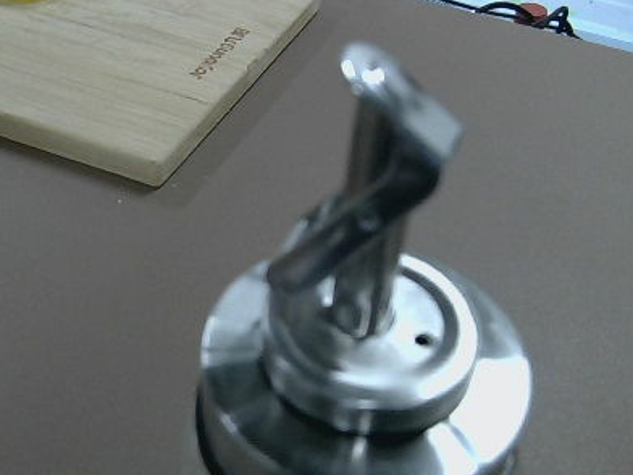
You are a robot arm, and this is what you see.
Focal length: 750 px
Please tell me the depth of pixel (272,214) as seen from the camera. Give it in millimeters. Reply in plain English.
Relative to the camera, pixel (272,214) sits at a depth of 390 millimeters.
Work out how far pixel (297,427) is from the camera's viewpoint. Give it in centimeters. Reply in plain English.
From the viewpoint of this photo, pixel (297,427) is 10.2 centimeters away.
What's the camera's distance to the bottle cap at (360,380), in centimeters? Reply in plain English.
From where the picture was taken, the bottle cap at (360,380) is about 10.1 centimeters away.
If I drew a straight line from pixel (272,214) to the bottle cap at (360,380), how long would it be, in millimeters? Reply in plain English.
distance from pixel (272,214) to the bottle cap at (360,380) is roughly 292 millimeters
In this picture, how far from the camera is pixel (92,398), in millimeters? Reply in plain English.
The z-distance from the camera to pixel (92,398) is 295 millimeters.
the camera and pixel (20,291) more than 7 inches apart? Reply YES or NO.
YES.
